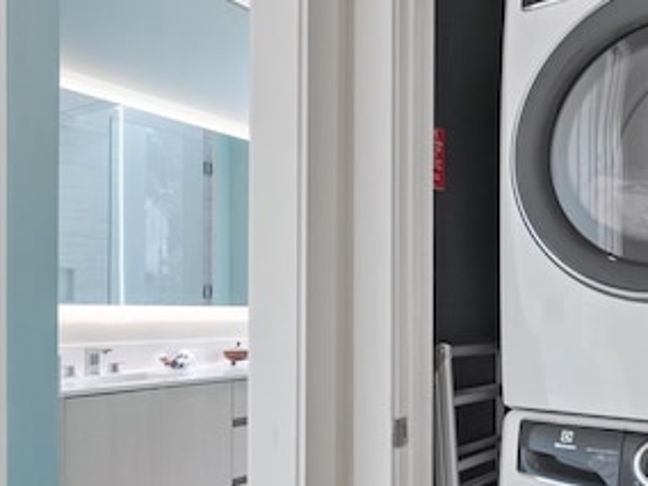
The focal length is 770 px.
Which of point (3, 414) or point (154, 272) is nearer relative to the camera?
point (3, 414)

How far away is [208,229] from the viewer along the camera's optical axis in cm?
361

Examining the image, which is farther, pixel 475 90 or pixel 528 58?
pixel 475 90

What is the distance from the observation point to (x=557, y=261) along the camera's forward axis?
121 cm

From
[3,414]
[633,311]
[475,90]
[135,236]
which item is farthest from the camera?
[135,236]

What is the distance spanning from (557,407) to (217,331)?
256 cm

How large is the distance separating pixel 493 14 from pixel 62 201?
6.52 feet

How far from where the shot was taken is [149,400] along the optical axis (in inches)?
100

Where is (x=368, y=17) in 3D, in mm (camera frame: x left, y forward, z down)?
(-74, 1265, -359)

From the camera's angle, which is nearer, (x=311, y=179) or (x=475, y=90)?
(x=311, y=179)

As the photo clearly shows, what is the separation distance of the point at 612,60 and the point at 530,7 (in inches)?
7.0

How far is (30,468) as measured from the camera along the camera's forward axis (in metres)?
2.18

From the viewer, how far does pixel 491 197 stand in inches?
62.5

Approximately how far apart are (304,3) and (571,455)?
2.69ft

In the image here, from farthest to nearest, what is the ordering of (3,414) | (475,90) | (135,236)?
(135,236) > (3,414) > (475,90)

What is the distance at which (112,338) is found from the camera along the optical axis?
122 inches

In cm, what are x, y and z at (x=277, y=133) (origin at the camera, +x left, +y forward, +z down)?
(7, 124, -17)

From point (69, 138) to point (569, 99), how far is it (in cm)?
229

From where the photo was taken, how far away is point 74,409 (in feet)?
7.72

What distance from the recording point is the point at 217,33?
3.71 meters

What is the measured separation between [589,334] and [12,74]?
1.73m

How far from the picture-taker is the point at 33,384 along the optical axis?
220cm

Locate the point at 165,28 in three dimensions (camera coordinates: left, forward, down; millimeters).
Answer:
(673, 3462, -914)
